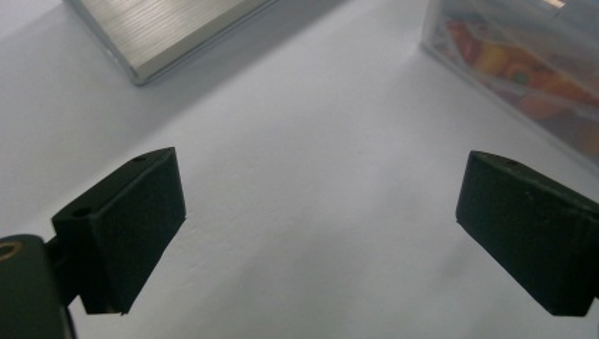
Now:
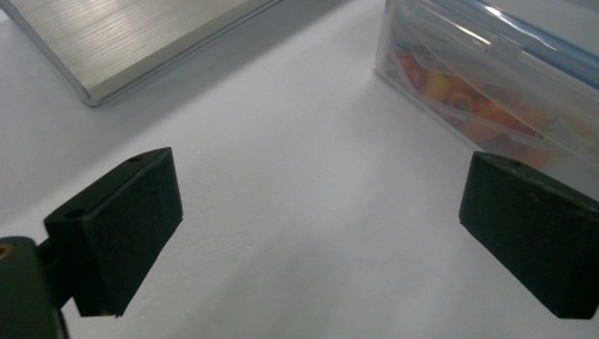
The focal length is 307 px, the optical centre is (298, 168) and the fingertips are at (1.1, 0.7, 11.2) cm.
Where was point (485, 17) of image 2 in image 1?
out of view
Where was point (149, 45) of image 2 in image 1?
[190, 24]
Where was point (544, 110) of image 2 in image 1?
out of view
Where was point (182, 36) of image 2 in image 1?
[223, 13]
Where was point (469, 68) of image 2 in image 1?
[533, 36]
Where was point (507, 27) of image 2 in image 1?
out of view
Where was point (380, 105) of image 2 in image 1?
[426, 81]
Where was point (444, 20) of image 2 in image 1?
out of view
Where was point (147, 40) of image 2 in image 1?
[189, 18]
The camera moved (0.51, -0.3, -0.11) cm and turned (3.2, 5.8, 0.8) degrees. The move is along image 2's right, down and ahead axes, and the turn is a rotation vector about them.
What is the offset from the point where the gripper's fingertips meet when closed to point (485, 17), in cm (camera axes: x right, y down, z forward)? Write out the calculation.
Same point in image 1: out of view, so can't triangulate
Estimated depth ~ 12.6 cm
Right of the camera ~ 7.8 cm
Down from the camera ~ -6.3 cm
Offset = (right, down, depth) - fingertips = (7.8, -6.3, 12.6) - (1.1, 0.7, 11.2) = (6.7, -7.0, 1.4) cm
Between the fingers? no
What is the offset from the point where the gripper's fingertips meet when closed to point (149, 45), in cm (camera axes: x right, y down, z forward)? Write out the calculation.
Same point in image 1: (190, 24)
Lens distortion: small
With the camera's turn undone = (190, 24) rotated by (-3.2, -5.8, -0.8) degrees = (155, 41)
Disparity in x = 155 - 149 = 6 px, too small to triangulate
Estimated depth ~ 20.0 cm
Right of the camera = (x - centre x) * depth / focal length = (149 - 298) * 20.0 / 307 = -9.7 cm
Down from the camera = (y - centre y) * depth / focal length = (45 - 168) * 20.0 / 307 = -8.0 cm
Offset = (right, down, depth) - fingertips = (-9.7, -8.0, 20.0) - (1.1, 0.7, 11.2) = (-10.8, -8.7, 8.8) cm
Between the fingers? no
